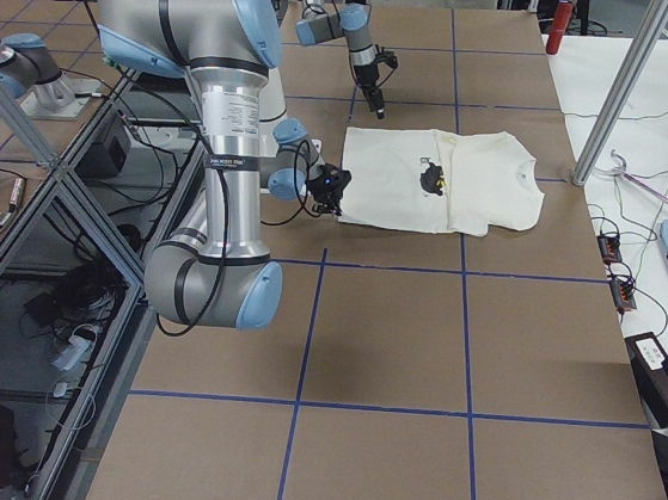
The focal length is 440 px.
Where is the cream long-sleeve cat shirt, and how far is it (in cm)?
(410, 180), 145.0 cm
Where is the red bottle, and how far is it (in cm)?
(562, 20), 197.9 cm
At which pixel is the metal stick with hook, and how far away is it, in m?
(623, 170), 1.635 m
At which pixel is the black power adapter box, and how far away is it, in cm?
(648, 358), 112.9 cm
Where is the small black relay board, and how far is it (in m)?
(610, 246), 1.381 m
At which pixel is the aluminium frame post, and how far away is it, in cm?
(641, 53), 107.1 cm
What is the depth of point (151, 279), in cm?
73.2
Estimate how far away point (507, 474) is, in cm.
93.6
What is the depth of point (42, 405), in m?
1.770
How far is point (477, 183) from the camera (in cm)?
145.4
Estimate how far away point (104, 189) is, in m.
2.459
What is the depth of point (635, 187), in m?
1.580
